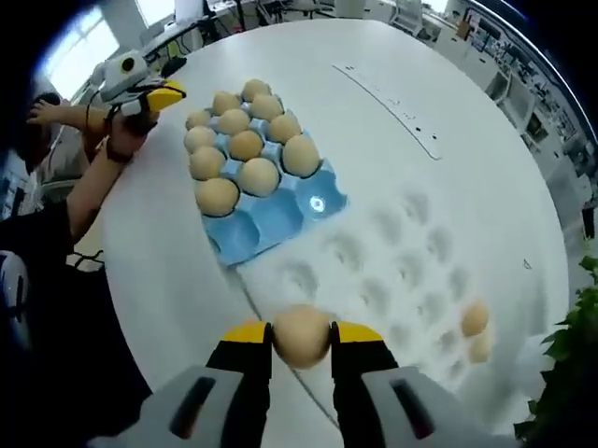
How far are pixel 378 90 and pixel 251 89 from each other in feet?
0.790

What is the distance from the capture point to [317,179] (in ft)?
0.681

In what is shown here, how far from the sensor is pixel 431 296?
17.1 cm

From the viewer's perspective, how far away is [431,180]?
0.237m

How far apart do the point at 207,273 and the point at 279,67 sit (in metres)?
0.418

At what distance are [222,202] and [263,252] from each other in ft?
0.215

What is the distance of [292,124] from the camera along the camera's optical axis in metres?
0.199

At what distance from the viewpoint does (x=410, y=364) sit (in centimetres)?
15.3

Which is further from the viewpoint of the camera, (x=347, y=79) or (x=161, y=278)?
(x=347, y=79)

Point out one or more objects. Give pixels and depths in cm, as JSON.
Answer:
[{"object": "brown egg", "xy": [301, 336], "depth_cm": 9.4}, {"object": "white tabletop", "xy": [448, 103], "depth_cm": 29.4}, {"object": "blue egg tray", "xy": [271, 219], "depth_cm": 19.6}]

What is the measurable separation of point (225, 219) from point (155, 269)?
135 millimetres

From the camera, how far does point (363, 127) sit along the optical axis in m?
0.260

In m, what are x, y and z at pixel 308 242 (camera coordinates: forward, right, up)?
(0.186, 0.006, -0.010)

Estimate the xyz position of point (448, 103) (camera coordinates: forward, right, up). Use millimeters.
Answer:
(294, 348, 306)

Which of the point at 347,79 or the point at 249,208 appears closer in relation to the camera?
the point at 249,208

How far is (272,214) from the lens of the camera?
0.654ft

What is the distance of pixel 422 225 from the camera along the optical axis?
19.2 centimetres

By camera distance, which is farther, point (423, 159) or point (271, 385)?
point (423, 159)
